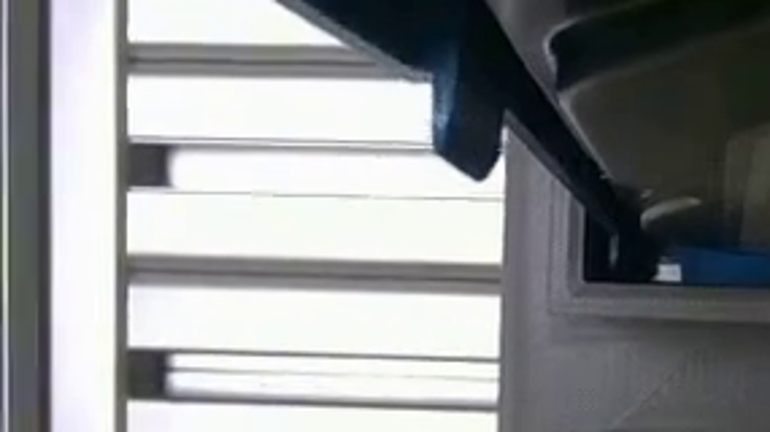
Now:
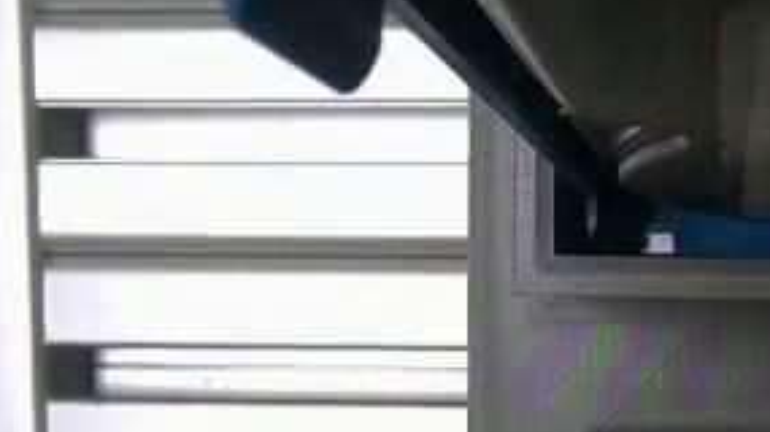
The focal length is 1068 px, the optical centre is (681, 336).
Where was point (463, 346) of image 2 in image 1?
[495, 359]
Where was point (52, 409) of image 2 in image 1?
[131, 407]
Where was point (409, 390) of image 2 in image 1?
[446, 396]
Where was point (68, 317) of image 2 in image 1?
[148, 326]
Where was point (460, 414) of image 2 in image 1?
[491, 417]
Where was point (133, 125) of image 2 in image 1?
[208, 159]
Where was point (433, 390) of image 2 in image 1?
[467, 396]
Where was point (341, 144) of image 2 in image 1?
[388, 180]
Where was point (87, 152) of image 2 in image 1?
[167, 182]
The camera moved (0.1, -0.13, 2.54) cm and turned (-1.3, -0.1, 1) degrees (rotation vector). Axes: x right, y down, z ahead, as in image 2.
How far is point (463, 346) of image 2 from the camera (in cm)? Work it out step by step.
In image 1: (495, 359)
Lens distortion: small
With the camera's turn undone = (495, 359) rotated by (1.3, 0.1, -1) degrees = (497, 338)
Disparity in x = 497 - 463 = 34 px
Pixels from centre = 497 - 681 = -184 px
Depth = (focal length · move right - pixels from centre · move ahead) / disparity = (1068 · 0.1 - (-184) · 2.54) / 34 = (106.8 - (-467.36)) / 34 = 574.16 / 34 = 16.9 cm
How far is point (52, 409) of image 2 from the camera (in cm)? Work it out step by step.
In image 1: (131, 407)
Lens distortion: small
With the camera's turn undone = (131, 407) rotated by (1.3, 0.1, -1) degrees = (135, 392)
Disparity in x = 135 - 52 = 83 px
Pixels from centre = 135 - 681 = -546 px
Depth = (focal length · move right - pixels from centre · move ahead) / disparity = (1068 · 0.1 - (-546) · 2.54) / 83 = (106.8 - (-1386.84)) / 83 = 1493.64 / 83 = 18.0 cm
